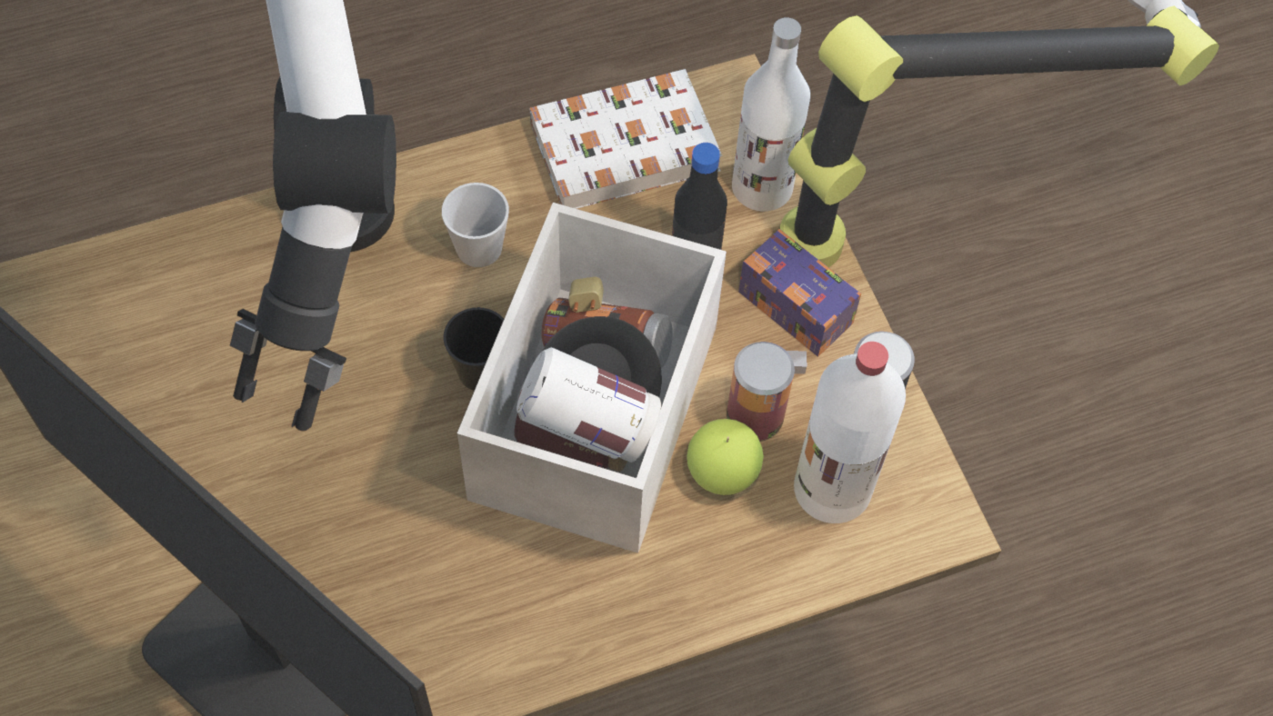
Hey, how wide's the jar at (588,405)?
It measures about 8 cm.
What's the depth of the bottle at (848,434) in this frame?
About 173 cm from the camera.
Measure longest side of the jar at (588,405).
close to 14 cm
